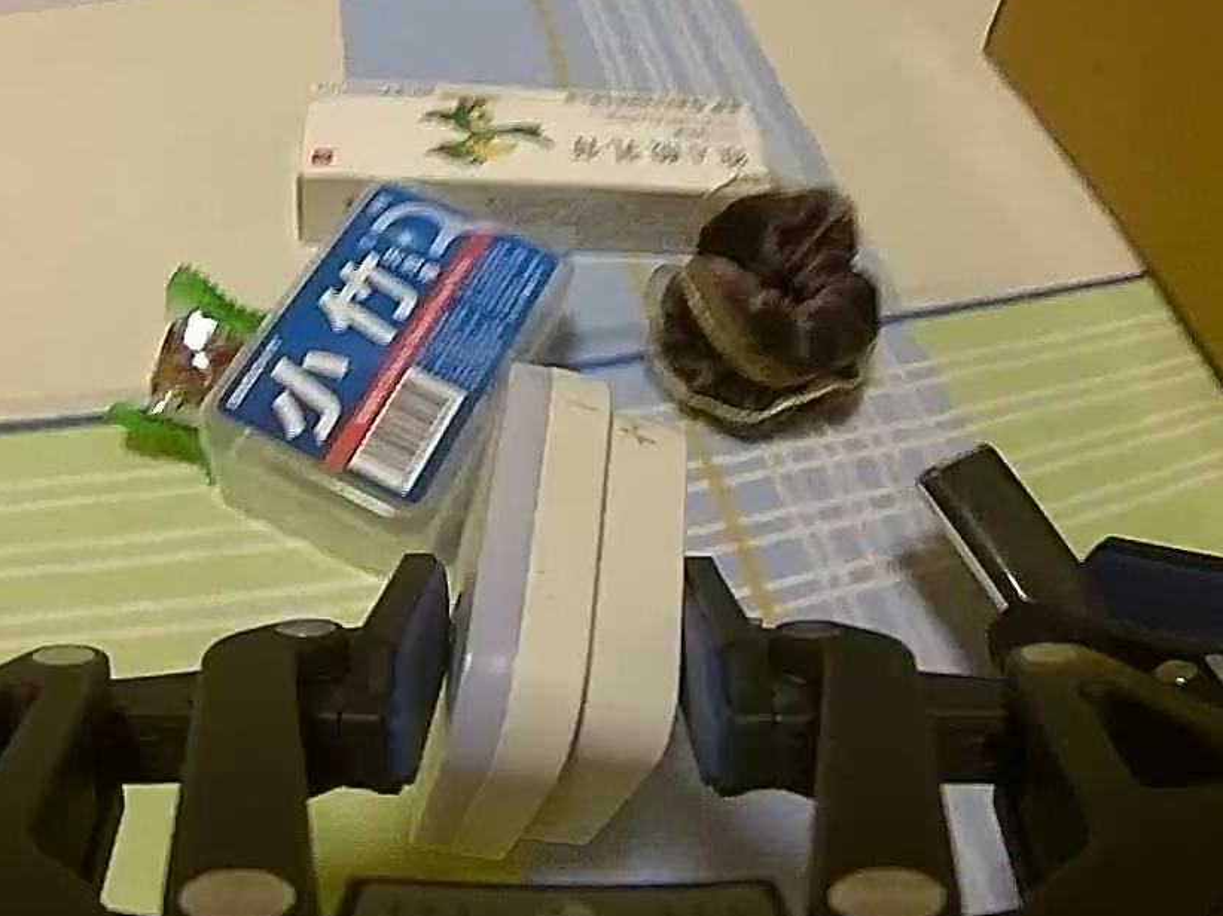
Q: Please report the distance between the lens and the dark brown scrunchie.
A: The camera is 26.1 centimetres from the dark brown scrunchie.
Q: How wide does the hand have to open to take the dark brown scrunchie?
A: About 5.7 centimetres.
